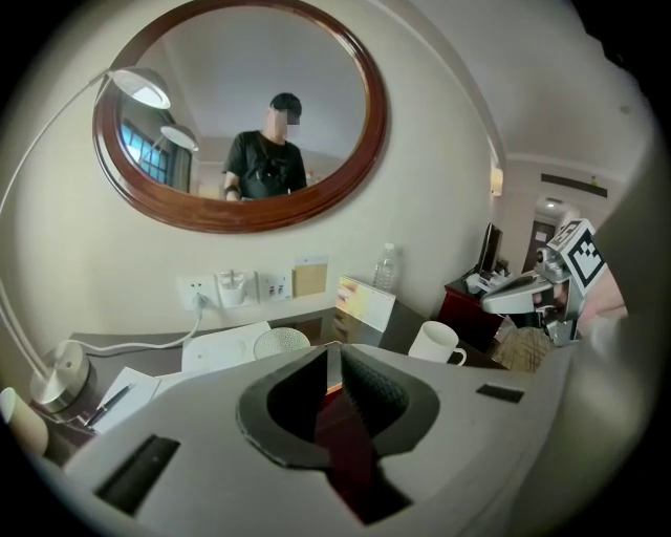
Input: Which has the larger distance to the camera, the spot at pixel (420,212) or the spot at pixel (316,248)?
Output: The spot at pixel (420,212).
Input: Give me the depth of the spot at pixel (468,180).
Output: Approximately 83.8 cm.
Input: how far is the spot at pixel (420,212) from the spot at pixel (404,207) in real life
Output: Approximately 12.8 cm.
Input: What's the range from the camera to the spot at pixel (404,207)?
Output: Approximately 55.6 cm.
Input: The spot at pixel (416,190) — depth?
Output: Approximately 56.9 cm.
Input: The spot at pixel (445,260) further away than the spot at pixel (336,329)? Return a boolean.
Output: True
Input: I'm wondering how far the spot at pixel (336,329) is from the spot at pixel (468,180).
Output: Approximately 130.1 cm.
